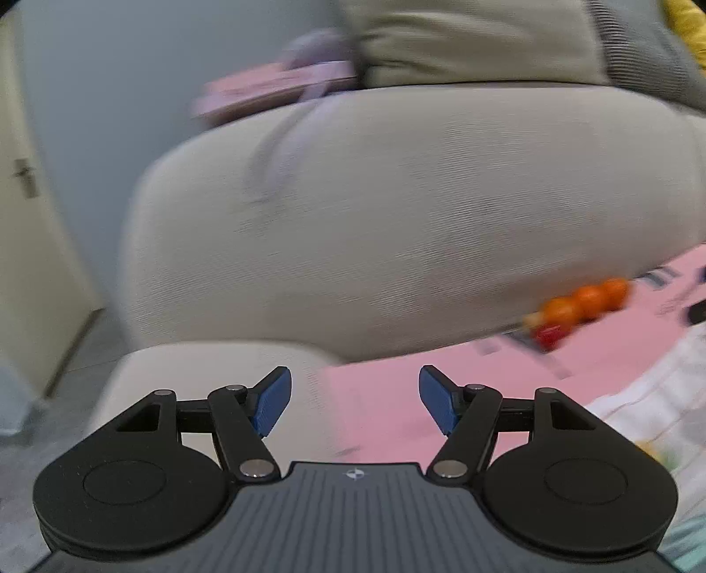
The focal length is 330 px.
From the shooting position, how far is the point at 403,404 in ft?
0.920

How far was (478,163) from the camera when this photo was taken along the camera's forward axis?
0.301m

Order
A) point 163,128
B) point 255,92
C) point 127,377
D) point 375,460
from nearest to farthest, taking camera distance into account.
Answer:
point 375,460, point 127,377, point 255,92, point 163,128

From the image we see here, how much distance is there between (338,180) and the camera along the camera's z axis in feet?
0.988

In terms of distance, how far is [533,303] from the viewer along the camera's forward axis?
338 mm

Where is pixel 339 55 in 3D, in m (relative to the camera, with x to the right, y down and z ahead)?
(-0.020, -0.307, 0.330)

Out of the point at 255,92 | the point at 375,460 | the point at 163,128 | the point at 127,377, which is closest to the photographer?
the point at 375,460

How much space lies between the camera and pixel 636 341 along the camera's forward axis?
26.9 centimetres

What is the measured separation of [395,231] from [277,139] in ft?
0.503

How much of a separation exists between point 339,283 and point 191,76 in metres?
0.403

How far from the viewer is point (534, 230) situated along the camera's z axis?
1.033 feet

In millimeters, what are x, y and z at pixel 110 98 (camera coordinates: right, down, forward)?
(-421, -344, 364)

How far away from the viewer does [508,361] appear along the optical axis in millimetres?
298

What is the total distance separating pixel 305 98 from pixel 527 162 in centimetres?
26.2

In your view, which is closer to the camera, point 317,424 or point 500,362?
point 317,424

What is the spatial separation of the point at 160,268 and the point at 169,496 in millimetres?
314

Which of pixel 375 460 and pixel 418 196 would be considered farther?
pixel 418 196

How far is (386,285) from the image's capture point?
32.3cm

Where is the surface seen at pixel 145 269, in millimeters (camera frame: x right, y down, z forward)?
(-229, -33, 304)

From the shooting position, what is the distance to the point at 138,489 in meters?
0.047

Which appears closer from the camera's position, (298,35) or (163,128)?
(298,35)

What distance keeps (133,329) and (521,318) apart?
0.448 meters

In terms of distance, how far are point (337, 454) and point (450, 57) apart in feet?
1.389
